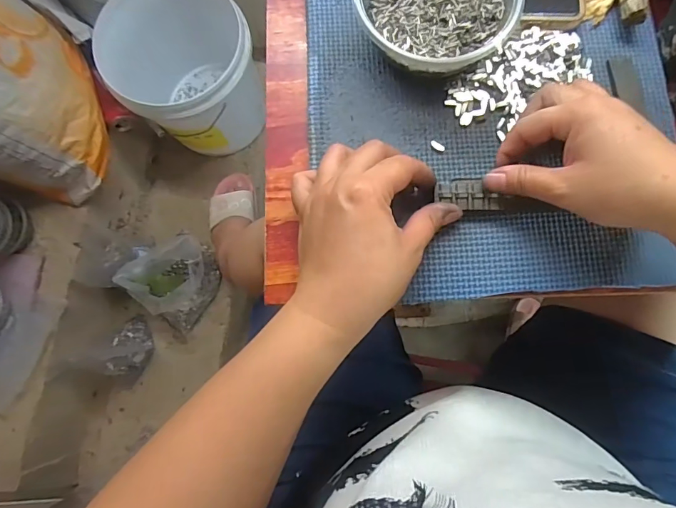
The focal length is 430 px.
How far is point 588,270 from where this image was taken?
0.293 metres

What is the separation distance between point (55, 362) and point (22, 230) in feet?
0.840

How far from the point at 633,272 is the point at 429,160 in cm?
16.4

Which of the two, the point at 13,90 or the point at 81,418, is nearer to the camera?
the point at 13,90

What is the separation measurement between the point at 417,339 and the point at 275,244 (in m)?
0.803

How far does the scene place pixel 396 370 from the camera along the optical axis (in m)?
0.457

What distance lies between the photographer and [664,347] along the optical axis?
38.9 centimetres

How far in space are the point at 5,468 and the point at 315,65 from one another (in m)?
0.911

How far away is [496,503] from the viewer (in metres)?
0.204

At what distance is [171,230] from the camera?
1.047 meters

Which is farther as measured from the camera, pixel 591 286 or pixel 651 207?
pixel 591 286

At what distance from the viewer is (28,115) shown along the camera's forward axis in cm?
70.1

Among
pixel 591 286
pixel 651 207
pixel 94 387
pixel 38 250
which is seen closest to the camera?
pixel 651 207

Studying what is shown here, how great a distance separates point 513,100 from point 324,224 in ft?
0.586

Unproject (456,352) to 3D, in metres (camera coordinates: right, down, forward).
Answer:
(0.296, 0.243, 1.053)

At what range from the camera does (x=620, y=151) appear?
0.222 m

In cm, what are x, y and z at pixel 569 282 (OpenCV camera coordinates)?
(16.4, 2.0, 29.4)

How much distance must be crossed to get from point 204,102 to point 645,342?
750 millimetres

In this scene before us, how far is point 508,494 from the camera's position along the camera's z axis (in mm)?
215

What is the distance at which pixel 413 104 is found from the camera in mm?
321

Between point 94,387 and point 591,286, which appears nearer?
point 591,286

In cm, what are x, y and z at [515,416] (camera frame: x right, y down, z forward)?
(15.0, 13.6, 35.5)

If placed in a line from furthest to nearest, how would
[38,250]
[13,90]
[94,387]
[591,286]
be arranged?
[94,387] > [38,250] > [13,90] > [591,286]
